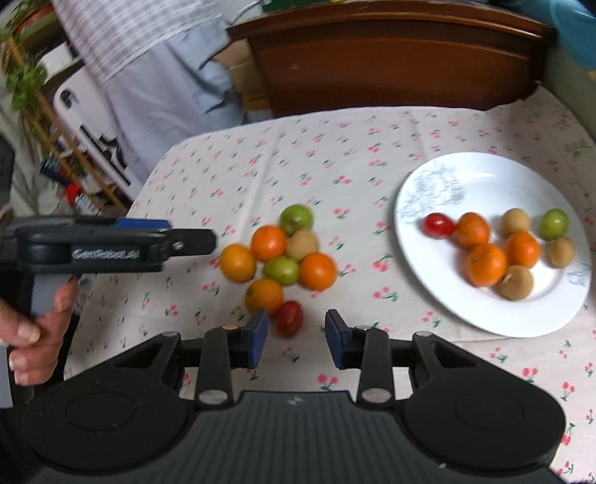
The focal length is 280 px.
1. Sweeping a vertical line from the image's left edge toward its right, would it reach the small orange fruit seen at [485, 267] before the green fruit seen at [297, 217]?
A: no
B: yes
A
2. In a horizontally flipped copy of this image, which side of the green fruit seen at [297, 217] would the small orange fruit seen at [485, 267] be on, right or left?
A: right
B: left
B
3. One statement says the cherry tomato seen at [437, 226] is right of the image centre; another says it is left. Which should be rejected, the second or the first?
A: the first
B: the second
B
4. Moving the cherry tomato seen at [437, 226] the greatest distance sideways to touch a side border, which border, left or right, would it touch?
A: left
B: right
A
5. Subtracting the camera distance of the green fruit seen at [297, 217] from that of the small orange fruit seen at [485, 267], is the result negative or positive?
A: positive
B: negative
B
